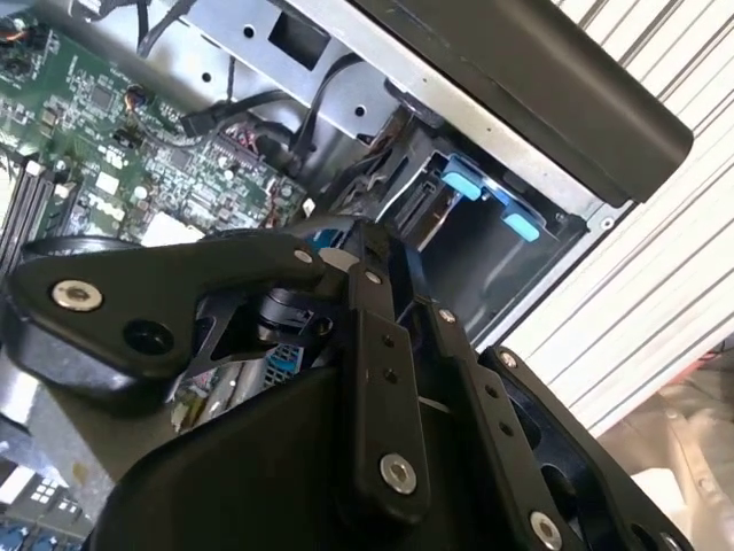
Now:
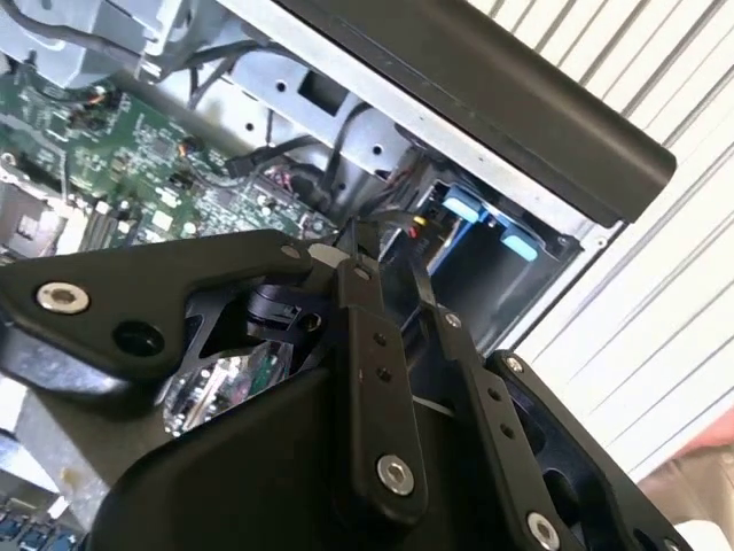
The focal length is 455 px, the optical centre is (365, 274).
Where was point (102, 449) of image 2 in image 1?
on the gripper
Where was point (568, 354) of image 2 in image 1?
[538, 322]
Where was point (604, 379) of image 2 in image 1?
[572, 345]
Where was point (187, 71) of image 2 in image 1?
[134, 8]
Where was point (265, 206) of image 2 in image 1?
[227, 168]
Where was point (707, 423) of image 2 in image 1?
[660, 383]
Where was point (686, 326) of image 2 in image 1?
[651, 294]
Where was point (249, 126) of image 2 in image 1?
[206, 76]
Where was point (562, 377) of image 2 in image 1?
[531, 344]
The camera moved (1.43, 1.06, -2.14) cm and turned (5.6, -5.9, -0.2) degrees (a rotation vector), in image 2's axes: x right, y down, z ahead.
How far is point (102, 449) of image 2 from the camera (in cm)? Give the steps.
Match in image 1: it moves with the camera, so can't triangulate
Depth by eye ≈ 6.1 cm
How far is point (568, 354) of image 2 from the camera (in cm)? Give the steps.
Match in image 1: (538, 322)
Lens distortion: small
Corrected for the turn = (538, 322) rotated by (-5.6, 5.9, 0.2) degrees = (597, 372)
Parallax in x = 597 − 568 = 29 px
Pixels from centre = 597 − 365 = 232 px
Depth = (focal length × move right − pixels from centre × move ahead) / parallax = (455 × 1.43 − 232 × (-2.14)) / 29 = (650.65 − (-496.48)) / 29 = 1147.13 / 29 = 39.6 cm
